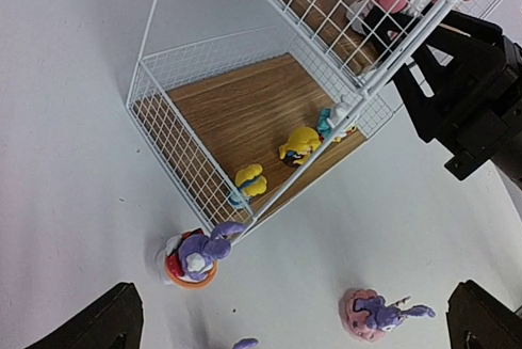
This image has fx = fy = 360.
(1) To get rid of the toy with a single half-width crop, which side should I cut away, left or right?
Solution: right
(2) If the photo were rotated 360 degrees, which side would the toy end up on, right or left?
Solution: right
